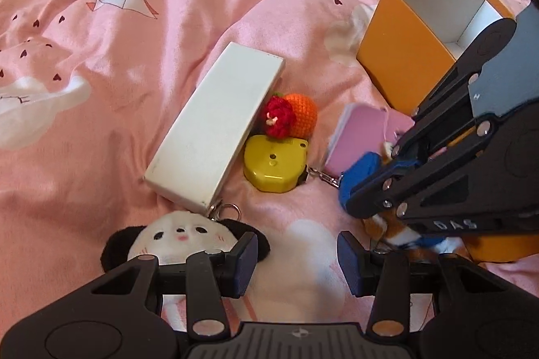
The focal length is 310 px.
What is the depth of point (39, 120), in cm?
16.6
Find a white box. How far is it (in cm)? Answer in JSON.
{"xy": [190, 167], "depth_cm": 22.2}
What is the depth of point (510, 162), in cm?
8.3
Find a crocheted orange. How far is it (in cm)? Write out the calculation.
Location: (306, 111)
Edges: (298, 94), (306, 139)
Span in the image = √((306 − 298)² + (139 − 94)²) = 46 px
Real span ≈ 4.1 cm
Depth = focal length × real span / span in the image = 310 × 4.1 / 46 = 27.6 cm
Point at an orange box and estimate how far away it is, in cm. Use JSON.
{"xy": [420, 30], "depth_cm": 25.6}
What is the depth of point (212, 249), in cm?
17.3
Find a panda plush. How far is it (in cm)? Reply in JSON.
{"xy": [178, 235], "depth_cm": 17.0}
